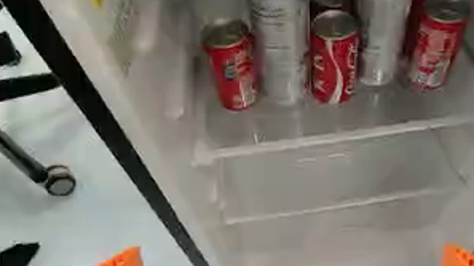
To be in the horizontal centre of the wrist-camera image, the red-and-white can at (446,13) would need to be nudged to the left.
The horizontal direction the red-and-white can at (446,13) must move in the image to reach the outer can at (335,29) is left.
